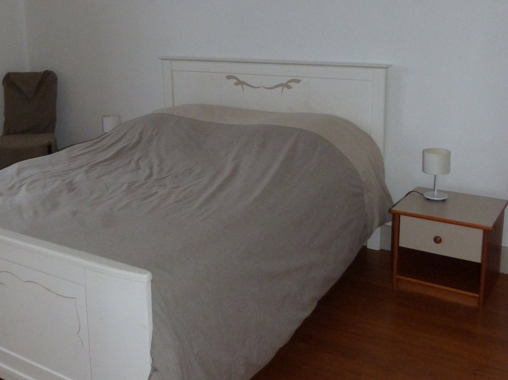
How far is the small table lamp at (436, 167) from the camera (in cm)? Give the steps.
Opposite edges: (436, 148), (435, 200)
Real span ≈ 27.3 cm
Span in pixels = √((436 - 435)² + (200 - 148)²) = 52 px
Focal length ≈ 570 px
Depth = focal length · real span / span in pixels = 570 · 27.3 / 52 = 299.2 cm
